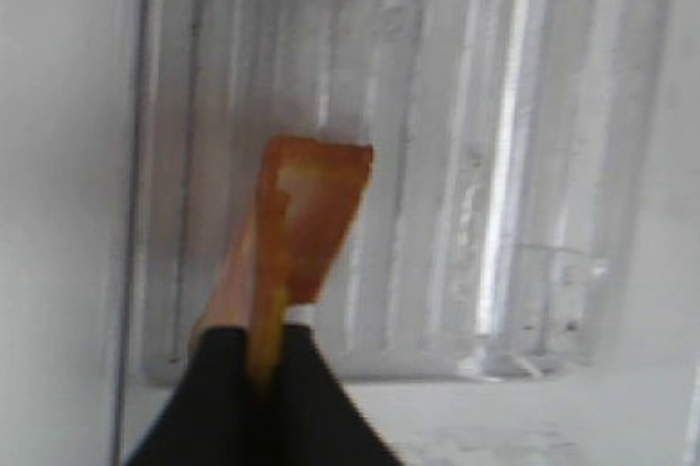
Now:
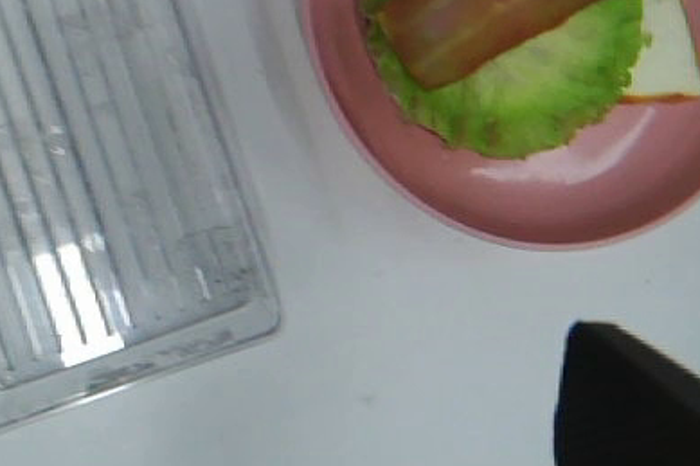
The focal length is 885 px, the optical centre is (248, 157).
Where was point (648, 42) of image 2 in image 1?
out of view
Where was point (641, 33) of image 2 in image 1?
out of view
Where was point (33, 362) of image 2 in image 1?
hidden
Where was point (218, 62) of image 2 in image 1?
out of view
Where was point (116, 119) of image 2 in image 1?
[497, 20]
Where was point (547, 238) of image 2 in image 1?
out of view
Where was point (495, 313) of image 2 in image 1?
out of view
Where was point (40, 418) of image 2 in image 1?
hidden
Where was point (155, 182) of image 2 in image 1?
[511, 145]
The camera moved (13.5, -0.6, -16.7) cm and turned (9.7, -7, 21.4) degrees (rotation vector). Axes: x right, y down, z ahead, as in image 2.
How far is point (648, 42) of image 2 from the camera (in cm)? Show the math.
In image 1: out of view, so can't triangulate
Depth ≈ 37.6 cm
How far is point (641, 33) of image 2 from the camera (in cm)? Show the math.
In image 1: out of view, so can't triangulate
Depth ≈ 37.6 cm
